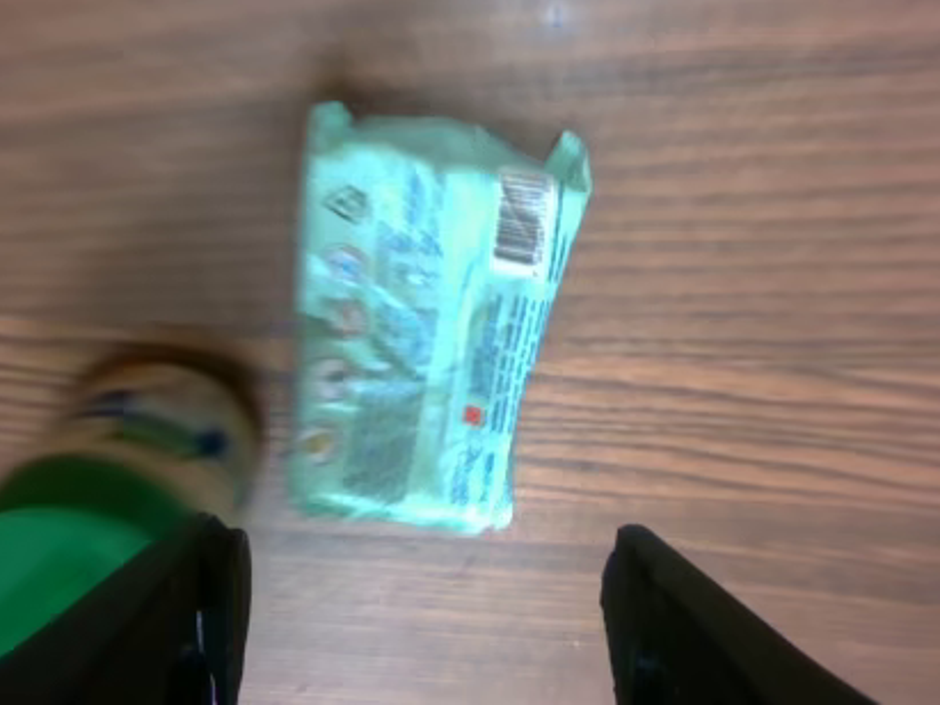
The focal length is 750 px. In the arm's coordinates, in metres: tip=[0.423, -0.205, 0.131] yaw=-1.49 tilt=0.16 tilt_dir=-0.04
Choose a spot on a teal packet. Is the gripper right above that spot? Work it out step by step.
Teal packet: pixel (440, 232)
Going straight down, the gripper lands at: (408, 293)
Error right in the picture ≈ 0.008 m
Error up in the picture ≈ 0.016 m
Picture right, in the arm's axes = (cos(yaw), sin(yaw)) = (cos(-1.49), sin(-1.49)) = (0.081, -0.997)
Picture up, in the arm's axes = (-sin(yaw), cos(yaw)) = (0.997, 0.081)
Move = error right × picture right + error up × picture up = 0.008 × (0.081, -0.997) + 0.016 × (0.997, 0.081) = (0.017, -0.007) m
Goal = tip + move = (0.423, -0.205) + (0.017, -0.007) = (0.440, -0.212) m
Length of the move = √(0.017² + (-0.007)²) = 0.018 m
Lined up (within 0.02 m)? 0.018 < 0.02, so yes
